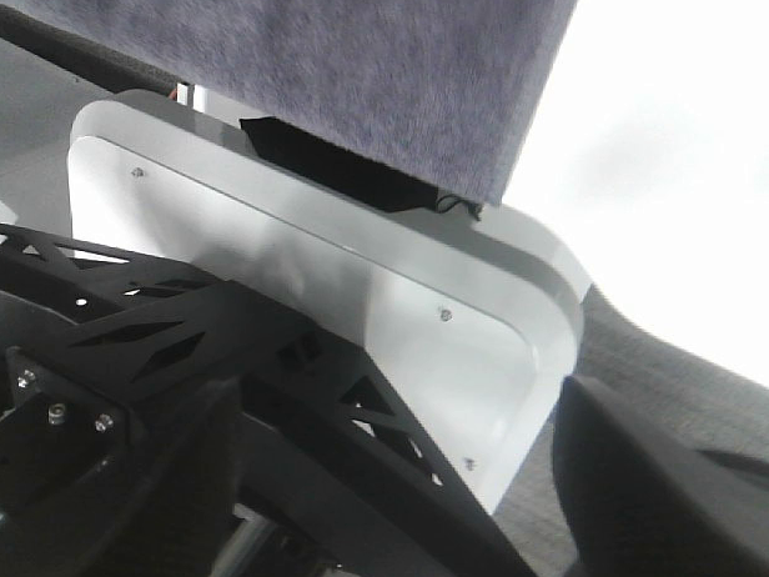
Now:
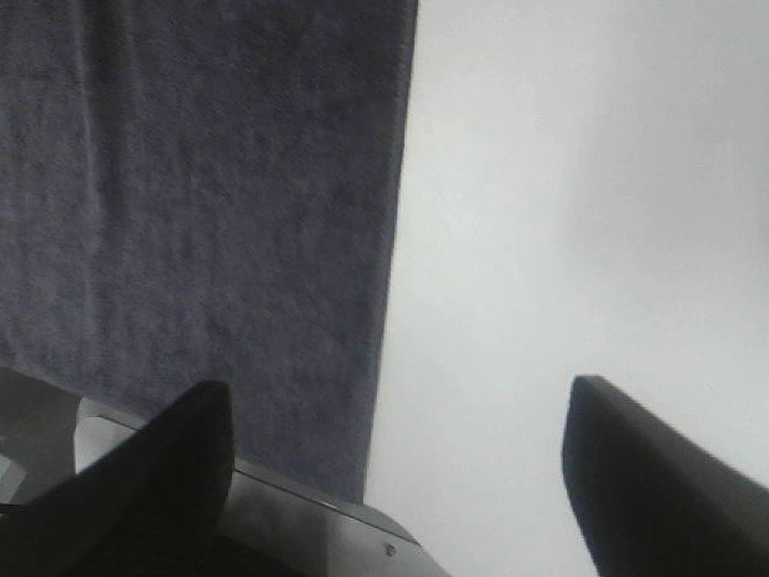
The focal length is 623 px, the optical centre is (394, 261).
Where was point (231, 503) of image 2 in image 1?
[259, 254]
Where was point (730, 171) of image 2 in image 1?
out of view
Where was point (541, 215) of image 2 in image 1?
out of view
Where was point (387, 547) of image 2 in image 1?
[443, 311]
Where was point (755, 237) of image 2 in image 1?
out of view
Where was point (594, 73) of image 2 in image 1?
out of view
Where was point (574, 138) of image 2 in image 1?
out of view
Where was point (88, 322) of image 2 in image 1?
out of view
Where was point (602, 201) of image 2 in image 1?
out of view
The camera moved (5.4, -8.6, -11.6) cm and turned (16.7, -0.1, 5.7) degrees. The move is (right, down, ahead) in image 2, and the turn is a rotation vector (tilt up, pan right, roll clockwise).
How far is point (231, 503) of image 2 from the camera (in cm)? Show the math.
Match in image 1: (259, 254)
Lens distortion: small
Without the rotation = (259, 254) rotated by (-16.7, 0.1, -5.7) degrees = (264, 454)
Disparity in y = 454 - 503 = -49 px
Pixels from centre = 454 - 261 = 193 px
Depth = (focal length · move down - pixels from centre · move ahead) / disparity = (623 · (-8.6) - 193 · (-11.6)) / (-49) = (-5357.8 - (-2238.8)) / (-49) = -3119 / (-49) = 63.7 cm
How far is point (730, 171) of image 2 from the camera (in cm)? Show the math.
Match in image 1: out of view, so can't triangulate
Depth by eye ≈ 23.7 cm
